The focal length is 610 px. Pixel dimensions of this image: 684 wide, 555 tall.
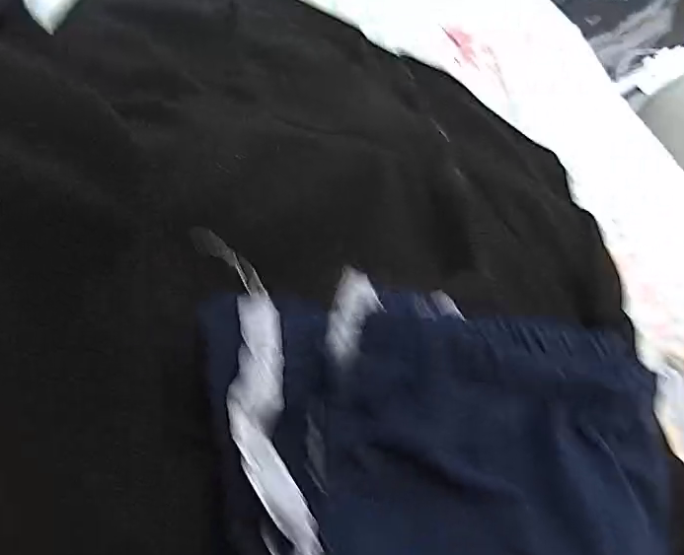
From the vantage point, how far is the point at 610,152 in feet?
2.819

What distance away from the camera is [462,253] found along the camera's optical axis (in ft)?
1.196

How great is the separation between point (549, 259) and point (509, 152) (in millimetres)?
156

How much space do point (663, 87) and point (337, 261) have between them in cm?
163.8

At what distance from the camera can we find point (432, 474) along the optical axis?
160mm

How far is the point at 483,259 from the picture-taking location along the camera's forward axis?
374 mm

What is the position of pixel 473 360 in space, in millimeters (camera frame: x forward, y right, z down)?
(177, 39, 24)

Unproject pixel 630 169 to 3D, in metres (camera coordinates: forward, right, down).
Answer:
(0.857, 0.440, -0.187)

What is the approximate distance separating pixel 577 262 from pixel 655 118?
1291 mm

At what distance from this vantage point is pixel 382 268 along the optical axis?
0.308m

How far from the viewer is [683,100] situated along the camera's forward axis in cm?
144.1

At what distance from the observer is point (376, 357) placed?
0.175 m

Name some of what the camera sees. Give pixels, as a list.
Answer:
- bed [534,49]

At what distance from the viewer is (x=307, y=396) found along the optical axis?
6.74 inches
